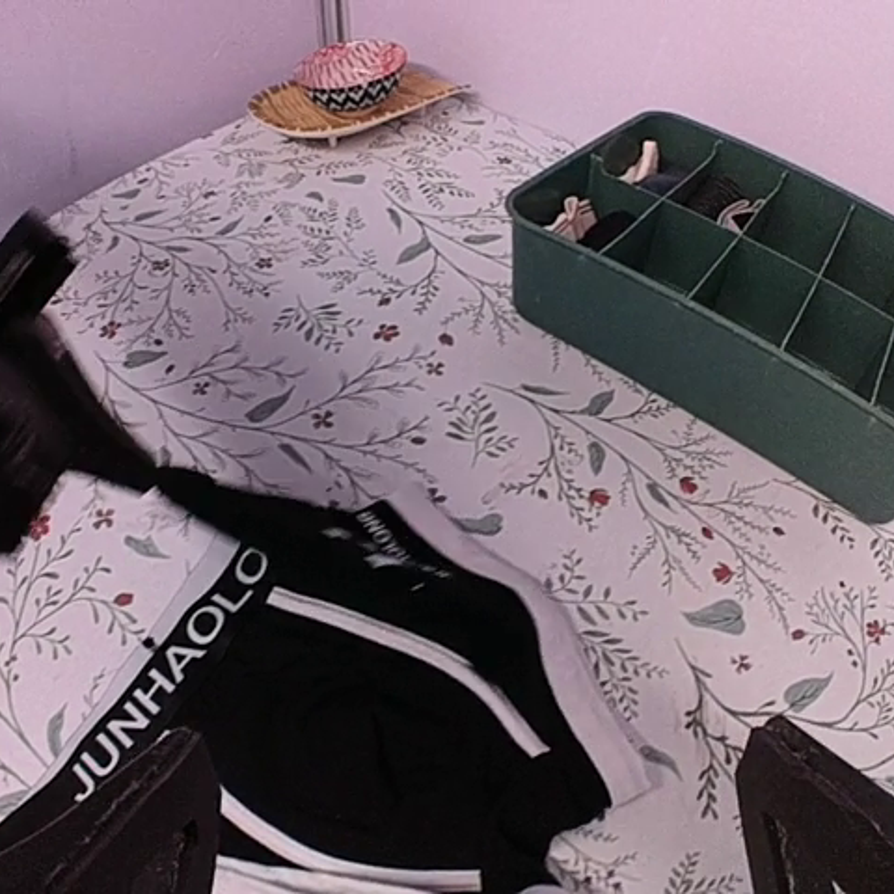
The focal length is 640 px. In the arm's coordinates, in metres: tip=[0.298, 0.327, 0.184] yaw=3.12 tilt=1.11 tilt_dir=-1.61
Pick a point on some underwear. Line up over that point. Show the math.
Underwear: at (386, 688)
Where the gripper would land: (465, 828)
Gap right in the image ≈ -0.034 m
Gap up in the image ≈ 0.061 m
Image right, in the arm's axes = (cos(yaw), sin(yaw)) = (cos(3.12), sin(3.12)) = (-1.000, 0.022)
Image up, in the arm's axes = (-sin(yaw), cos(yaw)) = (-0.022, -1.000)
Move = gap right · image right + gap up · image up = -0.034 · (-1.000, 0.022) + 0.061 · (-0.022, -1.000) = (0.033, -0.062) m
New position = tip + move = (0.298, 0.327) + (0.033, -0.062) = (0.331, 0.265) m
Length of the move = √(0.033² + (-0.062)²) = 0.070 m
Lined up before moving (within 0.02 m)? 0.070 ≥ 0.02, so no
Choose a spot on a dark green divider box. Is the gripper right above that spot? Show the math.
Dark green divider box: at (822, 330)
Where the gripper would land: (465, 828)
Gap right in the image ≈ 0.238 m
Gap up in the image ≈ 0.269 m
Image right, in the arm's axes = (cos(yaw), sin(yaw)) = (cos(3.12), sin(3.12)) = (-1.000, 0.022)
Image up, in the arm's axes = (-sin(yaw), cos(yaw)) = (-0.022, -1.000)
Move = gap right · image right + gap up · image up = 0.238 · (-1.000, 0.022) + 0.269 · (-0.022, -1.000) = (-0.244, -0.264) m
New position = tip + move = (0.298, 0.327) + (-0.244, -0.264) = (0.054, 0.063) m
Length of the move = √((-0.244)² + (-0.264)²) = 0.359 m
Lined up (within 0.02 m)? 0.359 ≥ 0.02, so no
